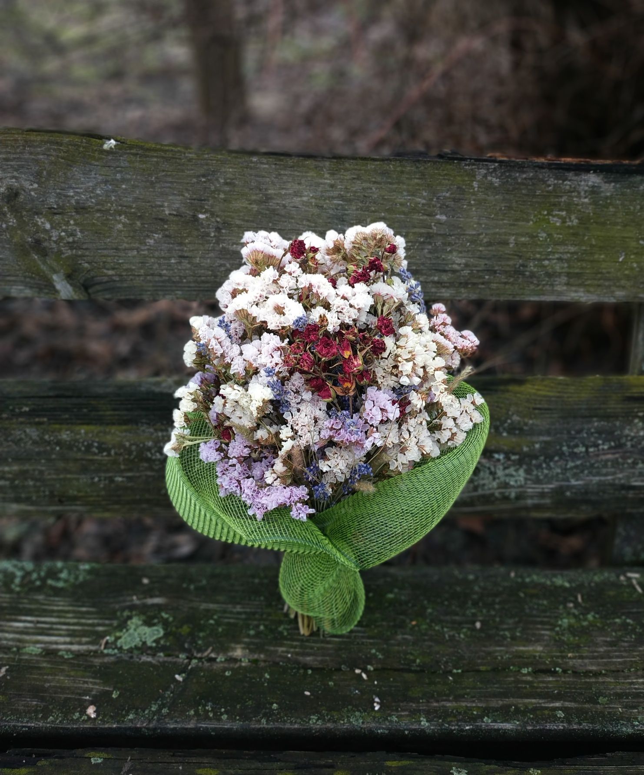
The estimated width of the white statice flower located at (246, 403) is 3.8 centimeters.
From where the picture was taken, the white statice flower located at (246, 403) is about 62.5 centimeters away.
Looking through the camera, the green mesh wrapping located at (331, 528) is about 70.6 centimeters away.
